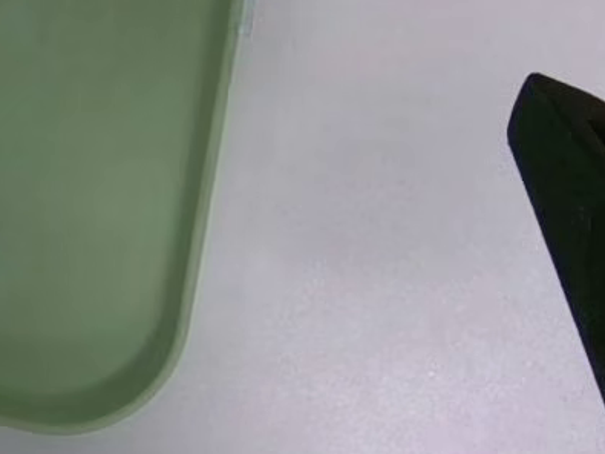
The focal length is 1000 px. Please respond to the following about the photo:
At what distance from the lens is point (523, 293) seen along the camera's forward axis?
0.936 feet

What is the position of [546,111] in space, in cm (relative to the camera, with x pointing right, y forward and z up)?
(2.6, 12.0, 1.3)

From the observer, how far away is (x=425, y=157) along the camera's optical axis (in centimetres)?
27.8

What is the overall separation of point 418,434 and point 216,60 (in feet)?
0.37

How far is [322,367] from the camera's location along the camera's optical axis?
0.920 ft

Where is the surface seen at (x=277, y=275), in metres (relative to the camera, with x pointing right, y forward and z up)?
(-0.008, 0.276, -0.013)

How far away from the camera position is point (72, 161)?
0.26m

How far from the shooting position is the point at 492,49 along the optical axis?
0.28 meters

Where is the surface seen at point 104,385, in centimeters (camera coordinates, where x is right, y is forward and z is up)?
(-5.4, 27.3, -4.4)

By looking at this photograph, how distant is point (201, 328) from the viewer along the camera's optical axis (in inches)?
10.84

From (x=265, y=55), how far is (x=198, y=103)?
22 millimetres

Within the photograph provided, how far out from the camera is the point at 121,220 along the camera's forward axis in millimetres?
268

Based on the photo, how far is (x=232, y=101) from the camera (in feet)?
0.89

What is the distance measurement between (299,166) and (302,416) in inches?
2.65

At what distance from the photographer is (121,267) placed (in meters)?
0.27

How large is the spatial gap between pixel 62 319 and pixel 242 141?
69 mm
